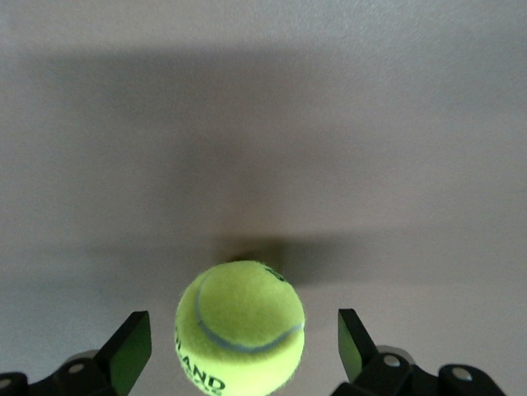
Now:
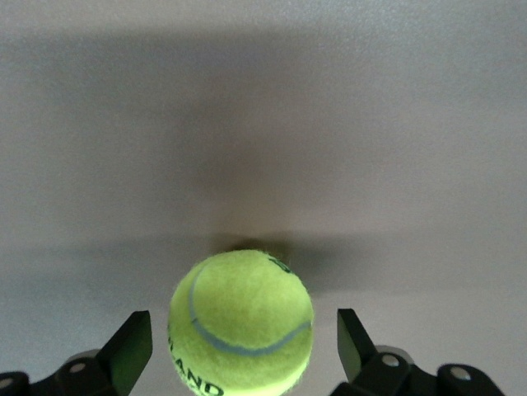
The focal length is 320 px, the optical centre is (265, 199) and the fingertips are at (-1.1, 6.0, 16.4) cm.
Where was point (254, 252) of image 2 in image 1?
[252, 262]
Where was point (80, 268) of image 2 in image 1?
[86, 269]
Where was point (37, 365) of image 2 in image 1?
[39, 366]
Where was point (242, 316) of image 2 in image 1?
[242, 318]
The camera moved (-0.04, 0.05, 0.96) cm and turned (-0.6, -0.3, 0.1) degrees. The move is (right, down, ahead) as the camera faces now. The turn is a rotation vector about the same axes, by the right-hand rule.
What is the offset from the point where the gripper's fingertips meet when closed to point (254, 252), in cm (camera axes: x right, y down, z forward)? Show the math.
Same point in image 1: (252, 262)
Lens distortion: small
Corrected for the turn = (252, 262) rotated by (0.6, 0.3, -0.1) degrees = (254, 259)
Disparity in y = 259 − 252 = 7 px, too small to triangulate
Depth by eye ≈ 14.8 cm
Right of the camera = (x − centre x) × depth / focal length = (254 − 265) × 14.8 / 320 = -0.5 cm
Down from the camera = (y − centre y) × depth / focal length = (252 − 199) × 14.8 / 320 = 2.5 cm
From the fingertips = (right, down, depth) − fingertips = (-0.5, 2.5, 14.8) − (-1.1, 6.0, 16.4) = (0.6, -3.5, -1.6) cm
Between the fingers? no
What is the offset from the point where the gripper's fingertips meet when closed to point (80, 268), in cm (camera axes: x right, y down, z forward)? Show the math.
Same point in image 1: (86, 269)
Lens distortion: small
Corrected for the turn = (86, 269) rotated by (0.6, 0.3, -0.1) degrees = (89, 266)
Disparity in x = 89 − 80 = 9 px, too small to triangulate
Depth by eye ≈ 17.7 cm
Right of the camera ≈ -10.4 cm
Down from the camera ≈ 3.9 cm
From the fingertips = (right, down, depth) − fingertips = (-10.4, 3.9, 17.7) − (-1.1, 6.0, 16.4) = (-9.3, -2.1, 1.3) cm
Between the fingers? no
